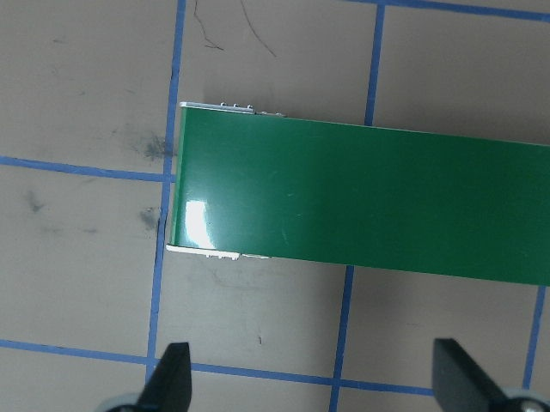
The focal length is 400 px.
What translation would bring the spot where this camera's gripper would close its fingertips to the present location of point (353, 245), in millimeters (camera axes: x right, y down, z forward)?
(69, -15, 270)

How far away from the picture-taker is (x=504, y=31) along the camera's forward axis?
0.480 m

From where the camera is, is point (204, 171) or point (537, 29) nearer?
point (204, 171)

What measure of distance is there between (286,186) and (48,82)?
33.2 centimetres

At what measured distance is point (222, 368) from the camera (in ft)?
1.681

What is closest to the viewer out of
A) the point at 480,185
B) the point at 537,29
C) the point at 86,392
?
the point at 480,185

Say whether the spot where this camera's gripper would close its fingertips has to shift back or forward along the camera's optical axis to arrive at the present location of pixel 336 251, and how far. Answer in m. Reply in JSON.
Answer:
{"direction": "forward", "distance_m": 0.271}

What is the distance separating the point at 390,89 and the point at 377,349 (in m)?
0.327

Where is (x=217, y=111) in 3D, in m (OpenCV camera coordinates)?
(-0.065, -0.101, 0.426)

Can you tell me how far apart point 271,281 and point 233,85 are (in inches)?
9.81

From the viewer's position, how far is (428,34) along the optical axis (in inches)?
18.98

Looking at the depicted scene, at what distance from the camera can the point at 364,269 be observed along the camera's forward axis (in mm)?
500

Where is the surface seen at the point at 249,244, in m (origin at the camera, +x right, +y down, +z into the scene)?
(-0.032, 0.042, 0.433)

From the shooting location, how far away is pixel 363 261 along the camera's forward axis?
1.414 feet

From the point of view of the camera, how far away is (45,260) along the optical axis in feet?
1.672

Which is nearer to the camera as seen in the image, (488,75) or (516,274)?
(516,274)

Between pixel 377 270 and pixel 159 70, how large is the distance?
14.52 inches

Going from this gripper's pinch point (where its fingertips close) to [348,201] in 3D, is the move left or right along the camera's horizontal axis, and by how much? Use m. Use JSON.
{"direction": "right", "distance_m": 0.063}

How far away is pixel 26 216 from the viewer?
507 mm

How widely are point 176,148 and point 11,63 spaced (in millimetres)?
233

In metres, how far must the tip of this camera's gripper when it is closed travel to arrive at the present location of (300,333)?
0.363

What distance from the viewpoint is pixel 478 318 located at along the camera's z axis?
19.69 inches

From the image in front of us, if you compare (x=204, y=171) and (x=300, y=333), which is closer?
(x=204, y=171)

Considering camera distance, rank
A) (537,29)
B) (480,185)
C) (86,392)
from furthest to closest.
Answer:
1. (86,392)
2. (537,29)
3. (480,185)

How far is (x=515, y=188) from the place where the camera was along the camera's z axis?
425 millimetres

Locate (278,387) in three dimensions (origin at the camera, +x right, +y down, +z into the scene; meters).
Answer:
(0.000, 0.235, 0.512)

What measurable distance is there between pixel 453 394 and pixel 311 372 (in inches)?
16.22
